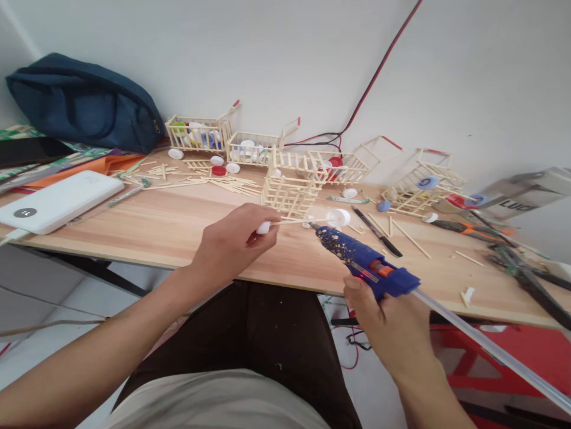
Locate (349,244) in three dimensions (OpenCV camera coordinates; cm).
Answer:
(5.9, 3.7, 18.6)

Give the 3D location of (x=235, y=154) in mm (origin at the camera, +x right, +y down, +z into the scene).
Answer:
(-110, -173, 401)

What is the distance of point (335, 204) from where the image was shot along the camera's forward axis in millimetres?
443

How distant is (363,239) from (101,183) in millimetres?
484

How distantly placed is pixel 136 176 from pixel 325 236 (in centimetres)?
38.7

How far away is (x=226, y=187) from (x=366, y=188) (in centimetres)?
37.2

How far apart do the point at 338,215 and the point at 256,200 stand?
18.5 cm

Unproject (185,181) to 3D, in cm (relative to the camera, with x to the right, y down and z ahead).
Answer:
(-20.7, -9.0, 36.9)

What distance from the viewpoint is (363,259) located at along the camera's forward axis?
0.578ft

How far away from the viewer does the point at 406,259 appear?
14.66 inches

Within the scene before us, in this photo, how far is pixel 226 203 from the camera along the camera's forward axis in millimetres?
359

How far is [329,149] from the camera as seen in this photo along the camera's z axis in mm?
475

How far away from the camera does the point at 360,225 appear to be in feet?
1.360

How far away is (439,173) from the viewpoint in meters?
0.407

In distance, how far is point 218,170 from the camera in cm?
42.1

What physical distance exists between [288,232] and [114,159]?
36.7 centimetres

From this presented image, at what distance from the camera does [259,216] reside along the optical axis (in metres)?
0.176
